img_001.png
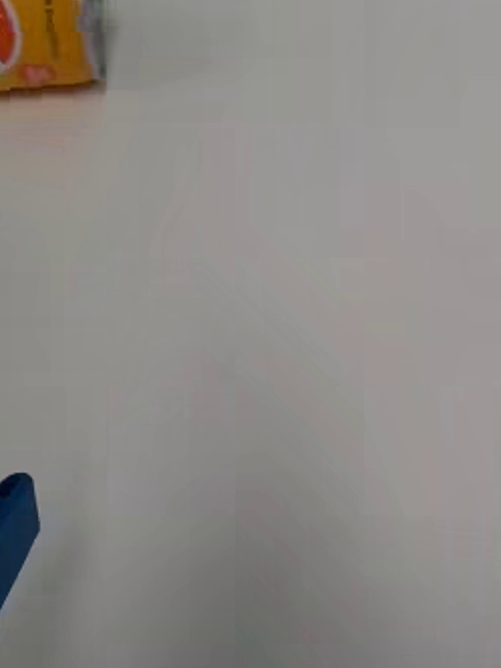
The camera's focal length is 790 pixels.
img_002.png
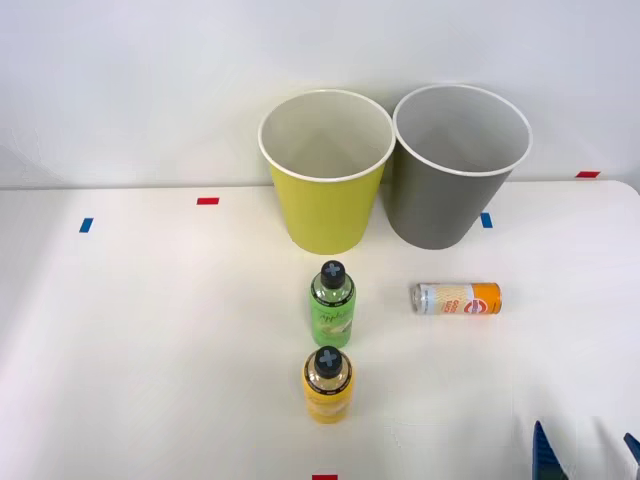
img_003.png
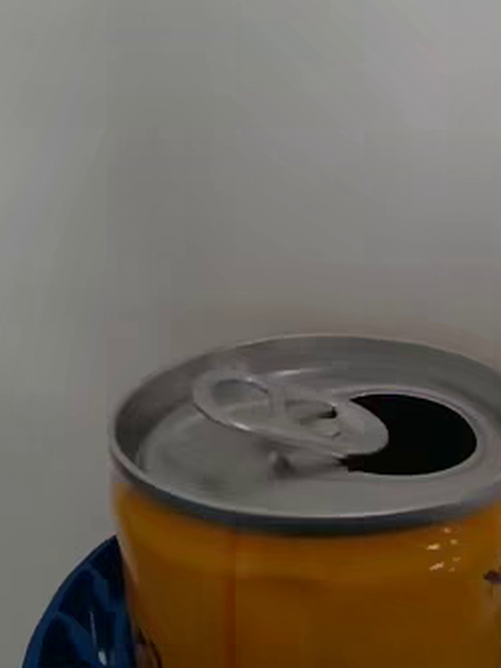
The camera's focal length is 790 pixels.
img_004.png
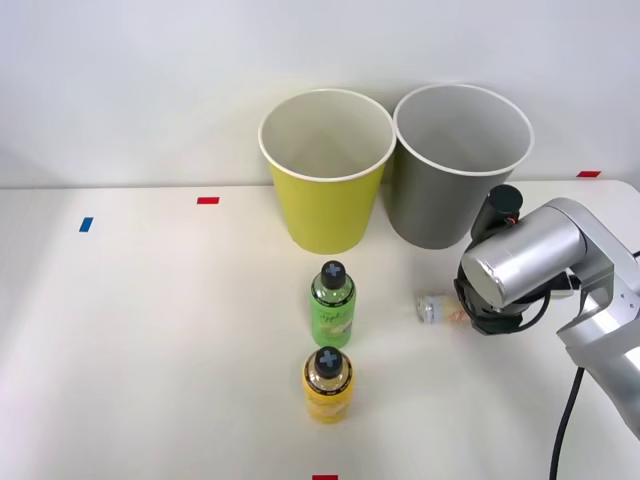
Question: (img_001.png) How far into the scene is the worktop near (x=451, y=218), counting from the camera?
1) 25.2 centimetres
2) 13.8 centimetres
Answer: 1) 25.2 centimetres

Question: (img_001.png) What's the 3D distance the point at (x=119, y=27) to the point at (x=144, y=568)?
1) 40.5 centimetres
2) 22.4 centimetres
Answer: 2) 22.4 centimetres

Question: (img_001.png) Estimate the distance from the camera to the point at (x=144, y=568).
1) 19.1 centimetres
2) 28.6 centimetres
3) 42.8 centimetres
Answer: 1) 19.1 centimetres

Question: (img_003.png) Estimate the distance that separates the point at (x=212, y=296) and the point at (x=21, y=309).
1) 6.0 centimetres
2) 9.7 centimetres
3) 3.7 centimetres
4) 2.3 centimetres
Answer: 3) 3.7 centimetres

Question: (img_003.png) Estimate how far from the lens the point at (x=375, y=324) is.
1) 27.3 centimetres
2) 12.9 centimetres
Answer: 2) 12.9 centimetres

